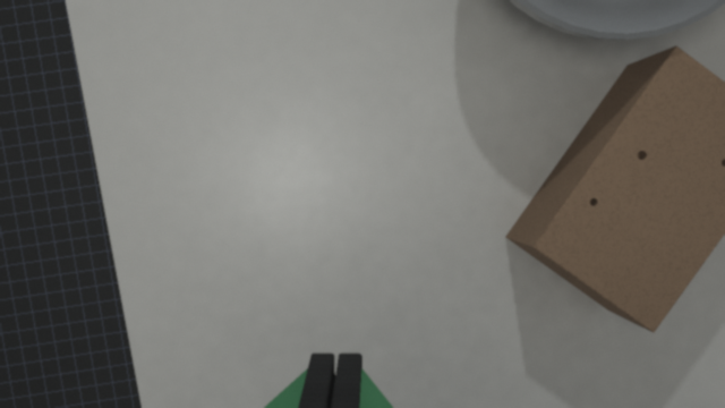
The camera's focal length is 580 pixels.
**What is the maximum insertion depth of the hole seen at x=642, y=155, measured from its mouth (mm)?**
around 7 mm

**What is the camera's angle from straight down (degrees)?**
around 3°

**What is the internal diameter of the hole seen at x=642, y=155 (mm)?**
around 5 mm

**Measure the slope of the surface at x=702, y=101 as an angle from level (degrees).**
around 0°

